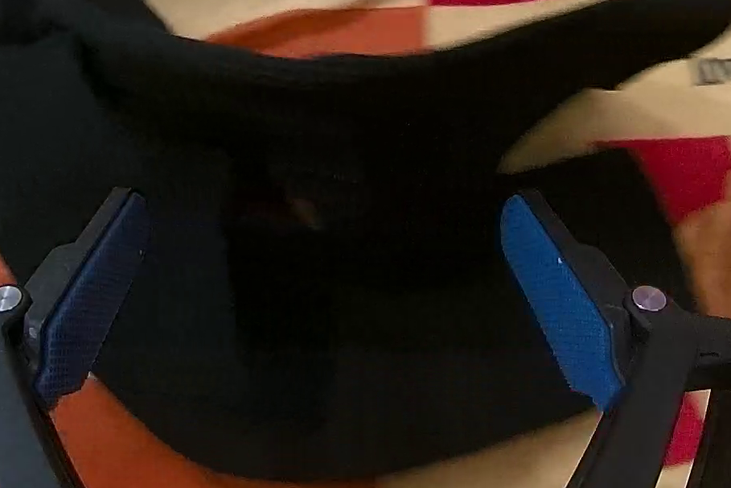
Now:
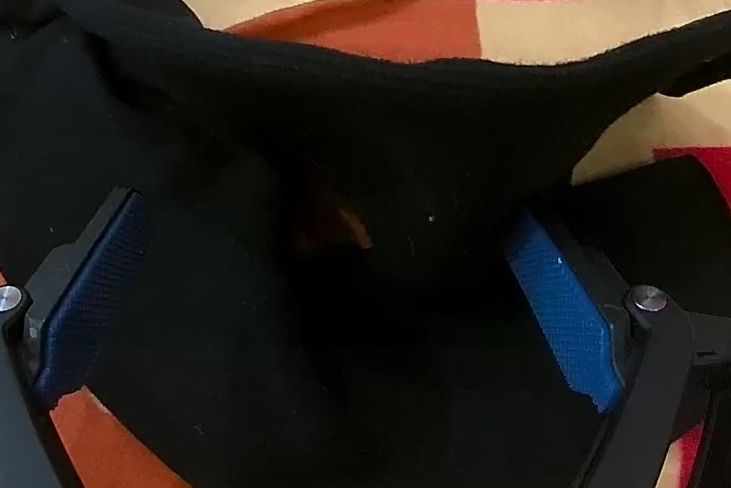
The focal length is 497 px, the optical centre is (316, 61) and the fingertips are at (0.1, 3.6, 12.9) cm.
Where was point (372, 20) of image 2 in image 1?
[333, 29]
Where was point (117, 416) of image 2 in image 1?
[116, 395]
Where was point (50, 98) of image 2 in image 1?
[43, 105]
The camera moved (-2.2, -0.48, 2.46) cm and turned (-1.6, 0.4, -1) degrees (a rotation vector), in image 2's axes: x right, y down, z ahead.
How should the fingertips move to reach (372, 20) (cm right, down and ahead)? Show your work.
Same point in image 1: (333, 29)
Lens distortion: small
With the camera's turn undone = (333, 29) rotated by (1.6, -0.4, 1) degrees = (330, 15)
Parallax in x = 330 − 372 = -42 px
Pixels from centre = 330 − 316 = 14 px
Depth = (focal length × move right − pixels from centre × move ahead) / parallax = (497 × (-2.2) − 14 × 2.46) / (-42) = (-1093.4 − 34.44) / (-42) = -1127.84 / (-42) = 26.9 cm
Right of the camera = (x − centre x) × depth / focal length = (372 − 316) × 26.9 / 497 = 3.0 cm
Down from the camera = (y − centre y) × depth / focal length = (20 − 61) × 26.9 / 497 = -2.2 cm
From the fingertips = (right, down, depth) − fingertips = (3.0, -2.2, 26.9) − (0.1, 3.6, 12.9) = (2.9, -5.8, 14.0) cm
Would closing now pinch that exact spot? no
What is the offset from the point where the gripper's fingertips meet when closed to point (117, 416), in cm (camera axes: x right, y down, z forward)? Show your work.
Same point in image 1: (116, 395)
Lens distortion: too large to triangulate
Depth ≈ 12.7 cm
Right of the camera ≈ -6.7 cm
Down from the camera ≈ 12.0 cm
From the fingertips = (right, down, depth) − fingertips = (-6.7, 12.0, 12.7) − (0.1, 3.6, 12.9) = (-6.8, 8.4, -0.2) cm
Would closing now pinch that exact spot? no
